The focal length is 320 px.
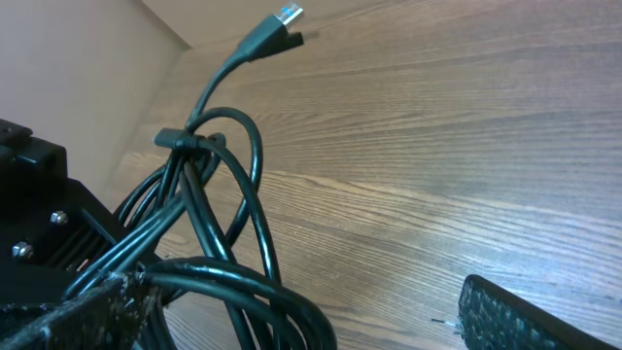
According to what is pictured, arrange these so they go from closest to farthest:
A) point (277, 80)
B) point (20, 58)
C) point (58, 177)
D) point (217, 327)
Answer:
point (58, 177) → point (217, 327) → point (277, 80) → point (20, 58)

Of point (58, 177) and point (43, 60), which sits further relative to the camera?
point (43, 60)

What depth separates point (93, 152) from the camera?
2.871 ft

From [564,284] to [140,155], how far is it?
0.923 meters

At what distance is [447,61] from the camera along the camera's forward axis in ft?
1.545

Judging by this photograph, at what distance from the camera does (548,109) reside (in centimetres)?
36.8

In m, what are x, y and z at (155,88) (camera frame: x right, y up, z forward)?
(-0.487, 0.268, 0.996)

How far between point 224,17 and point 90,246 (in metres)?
0.799

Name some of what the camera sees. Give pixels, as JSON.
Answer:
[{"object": "plug", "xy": [281, 19]}]

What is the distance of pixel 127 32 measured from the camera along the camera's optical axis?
2.987 ft

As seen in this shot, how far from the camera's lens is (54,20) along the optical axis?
0.776 m

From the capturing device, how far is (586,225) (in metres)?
0.304

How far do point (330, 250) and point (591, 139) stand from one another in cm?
32.3

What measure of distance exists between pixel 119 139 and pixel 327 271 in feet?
2.637

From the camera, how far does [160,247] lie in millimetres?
641

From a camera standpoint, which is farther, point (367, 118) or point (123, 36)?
point (123, 36)

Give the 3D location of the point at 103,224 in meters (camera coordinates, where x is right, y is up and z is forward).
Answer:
(-0.107, -0.027, 0.164)

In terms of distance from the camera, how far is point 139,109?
964mm
